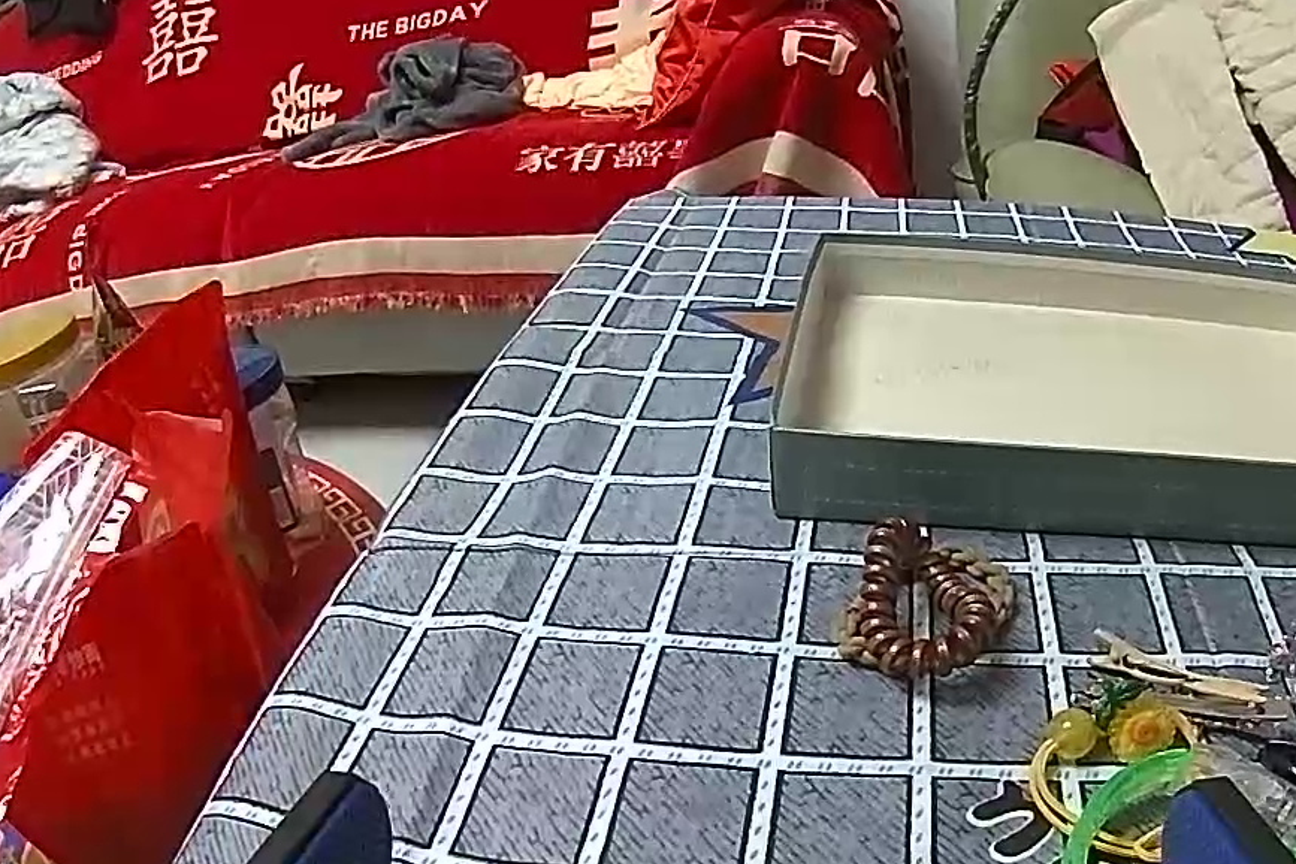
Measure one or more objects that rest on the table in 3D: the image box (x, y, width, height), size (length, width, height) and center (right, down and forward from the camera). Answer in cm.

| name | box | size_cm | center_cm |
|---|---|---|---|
| brown coil hair tie | [839, 519, 176, 161] | [6.1, 4.6, 2.1] | [8.3, 4.8, 25.8] |

